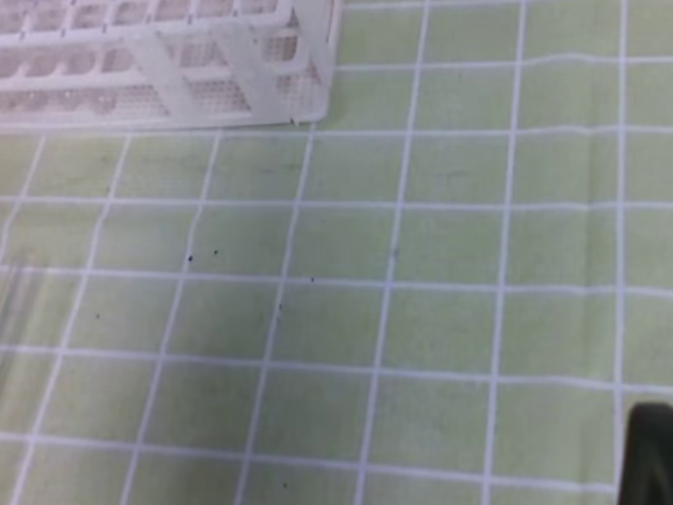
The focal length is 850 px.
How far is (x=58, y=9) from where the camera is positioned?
394 mm

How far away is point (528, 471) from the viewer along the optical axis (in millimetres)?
309

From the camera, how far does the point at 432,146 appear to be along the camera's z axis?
0.388m

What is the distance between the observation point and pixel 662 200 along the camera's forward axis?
35.0 cm

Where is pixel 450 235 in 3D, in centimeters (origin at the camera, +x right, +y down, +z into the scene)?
(4.9, -0.7, 36.4)

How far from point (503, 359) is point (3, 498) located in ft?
0.690

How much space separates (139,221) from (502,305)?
0.572ft

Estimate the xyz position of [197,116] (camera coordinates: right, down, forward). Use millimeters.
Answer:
(-67, -65, 416)

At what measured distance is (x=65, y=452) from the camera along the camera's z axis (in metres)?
0.354

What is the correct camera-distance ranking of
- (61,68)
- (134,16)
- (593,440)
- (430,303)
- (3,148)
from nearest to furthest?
(593,440), (430,303), (134,16), (61,68), (3,148)

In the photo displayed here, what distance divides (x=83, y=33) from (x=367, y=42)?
0.133 meters

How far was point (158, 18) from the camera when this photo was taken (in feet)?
1.230

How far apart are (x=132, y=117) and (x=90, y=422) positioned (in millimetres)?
154

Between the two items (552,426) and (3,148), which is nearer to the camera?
(552,426)

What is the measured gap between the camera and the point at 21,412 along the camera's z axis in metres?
0.368

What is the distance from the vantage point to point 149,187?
16.26 inches

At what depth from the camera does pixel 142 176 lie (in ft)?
1.369

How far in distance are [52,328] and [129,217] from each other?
0.204 feet

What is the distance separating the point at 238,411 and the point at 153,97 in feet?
0.520

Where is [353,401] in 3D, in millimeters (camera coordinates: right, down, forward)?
(7, 59, 338)

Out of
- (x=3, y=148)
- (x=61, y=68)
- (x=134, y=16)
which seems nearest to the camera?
(x=134, y=16)

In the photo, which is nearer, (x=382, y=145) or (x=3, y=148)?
(x=382, y=145)

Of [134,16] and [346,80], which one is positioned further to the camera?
[346,80]
